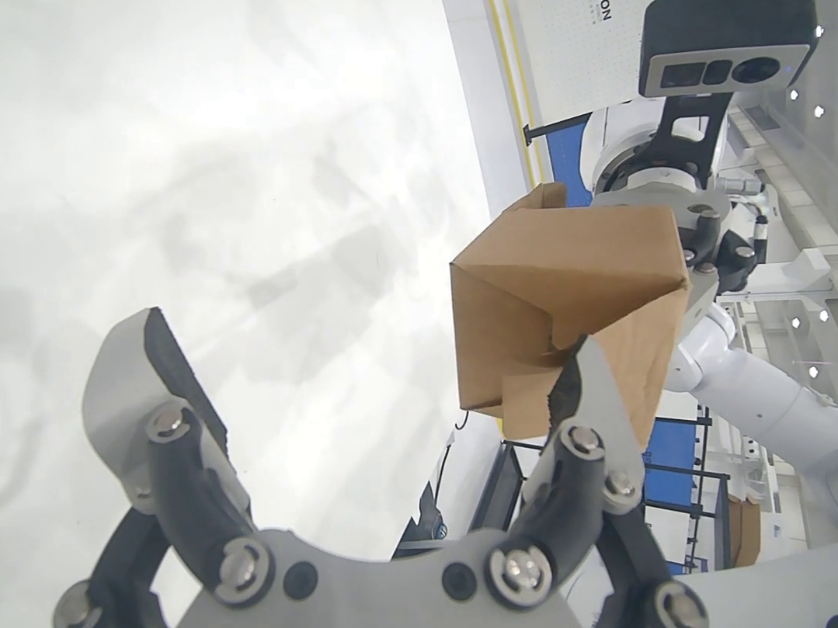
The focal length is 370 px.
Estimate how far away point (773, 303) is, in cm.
458.8
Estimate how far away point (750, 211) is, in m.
0.233
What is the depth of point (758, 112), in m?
4.860
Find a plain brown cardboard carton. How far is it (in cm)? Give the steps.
Location: (550, 274)
Edges: (453, 306), (682, 320)
Apparent span = √((682 - 453)² + (320 - 306)²) = 229 px
Actual span ≈ 8.2 cm
Distance = focal length · actual span / apparent span = 370 · 8.2 / 229 = 13.2 cm
